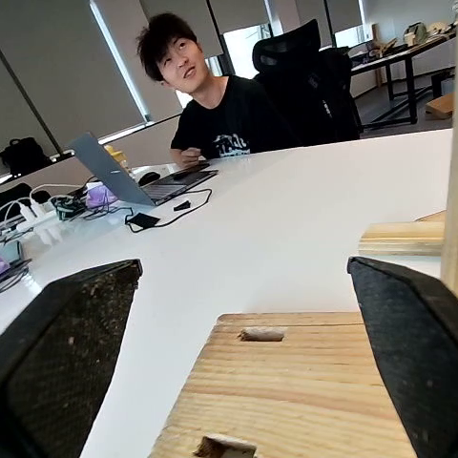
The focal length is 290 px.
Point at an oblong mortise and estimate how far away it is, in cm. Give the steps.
Position in the image: (249, 334)
Opposite edges: (239, 333), (283, 333)
Size in the image = 283 − 239 = 44 px
True size ≈ 3.6 cm
Depth = focal length × true size ÷ size in the image = 290 × 3.6 ÷ 44 = 23.7 cm
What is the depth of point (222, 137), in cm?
103.1
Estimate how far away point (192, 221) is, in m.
0.62
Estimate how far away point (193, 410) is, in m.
0.19
